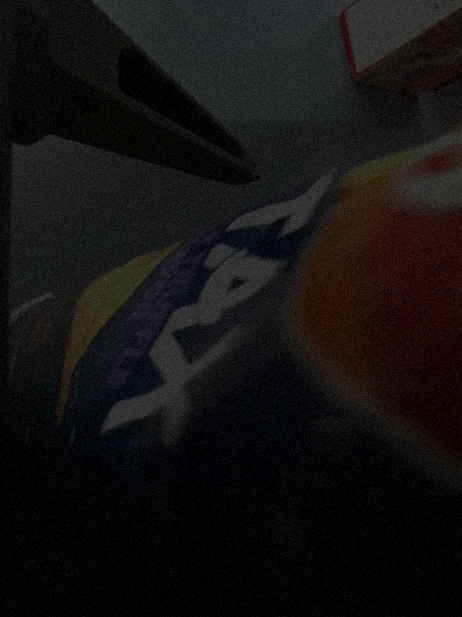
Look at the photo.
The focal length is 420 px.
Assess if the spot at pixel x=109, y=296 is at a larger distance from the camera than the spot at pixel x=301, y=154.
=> no
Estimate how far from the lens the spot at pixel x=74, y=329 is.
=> I'd estimate 8.0 centimetres.
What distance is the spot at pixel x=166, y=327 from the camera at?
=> It's roughly 6.1 centimetres from the lens.
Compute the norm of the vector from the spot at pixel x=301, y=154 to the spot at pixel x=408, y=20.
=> Close to 10.8 centimetres.
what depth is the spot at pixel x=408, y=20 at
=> The depth is 26.3 centimetres.
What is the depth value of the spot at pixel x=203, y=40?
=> Approximately 22.5 centimetres.
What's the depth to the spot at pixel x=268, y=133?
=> 24.6 centimetres from the camera.
